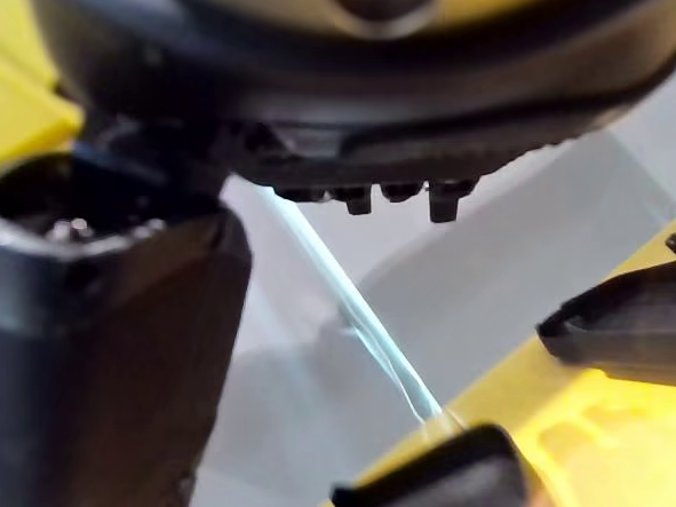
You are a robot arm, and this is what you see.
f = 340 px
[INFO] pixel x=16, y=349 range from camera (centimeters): 4.1
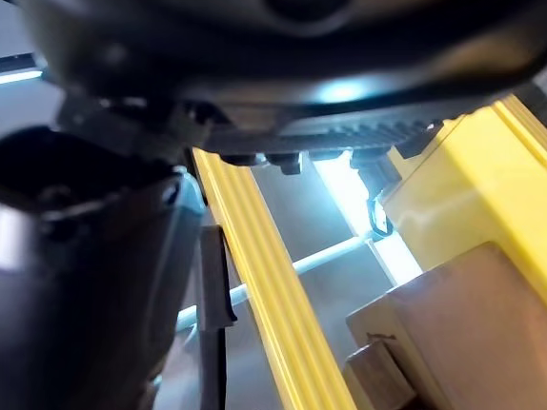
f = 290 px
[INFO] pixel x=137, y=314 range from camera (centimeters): 5.3
